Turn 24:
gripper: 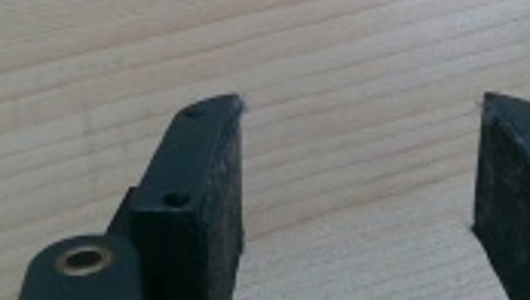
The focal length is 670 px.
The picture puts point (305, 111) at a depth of 181 mm.
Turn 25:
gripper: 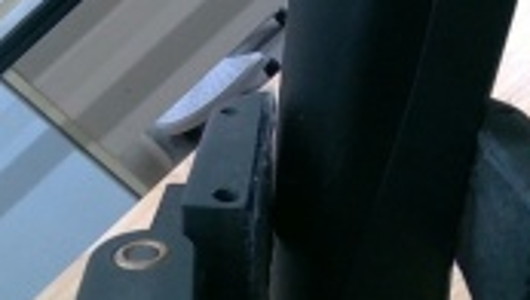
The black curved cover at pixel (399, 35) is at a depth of 78 mm.
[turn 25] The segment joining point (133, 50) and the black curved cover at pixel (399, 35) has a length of 1488 mm.
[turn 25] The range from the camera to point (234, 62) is 2021 mm.
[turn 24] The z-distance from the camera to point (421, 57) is 190 mm.
